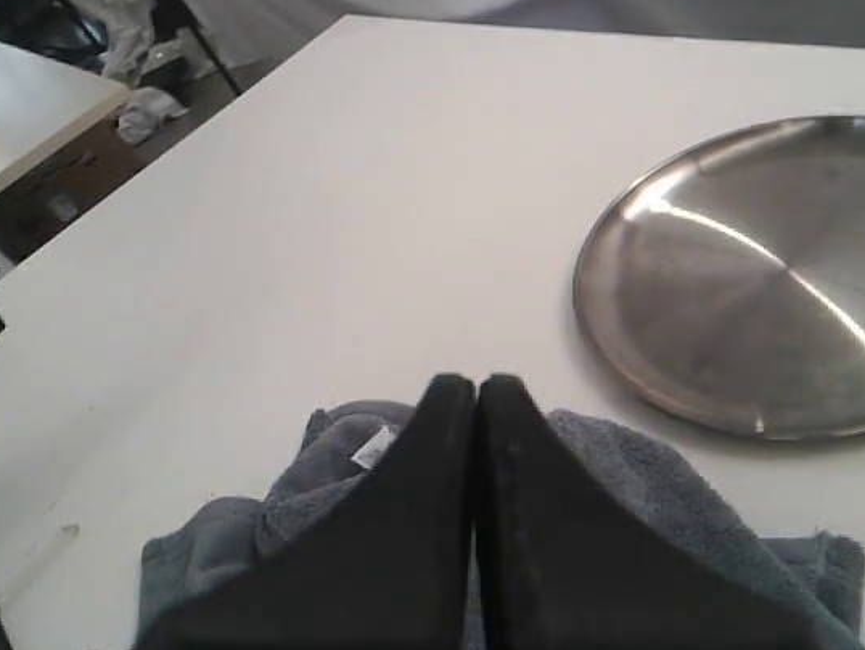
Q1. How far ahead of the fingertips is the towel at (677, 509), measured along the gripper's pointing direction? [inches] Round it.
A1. 8 in.

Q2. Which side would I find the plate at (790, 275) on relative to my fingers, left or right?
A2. Easy: right.

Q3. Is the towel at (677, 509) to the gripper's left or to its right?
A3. Right.

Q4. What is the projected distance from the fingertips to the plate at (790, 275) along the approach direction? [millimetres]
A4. 343 mm or so.

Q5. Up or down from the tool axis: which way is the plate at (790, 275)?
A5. It's down in the gripper's frame.

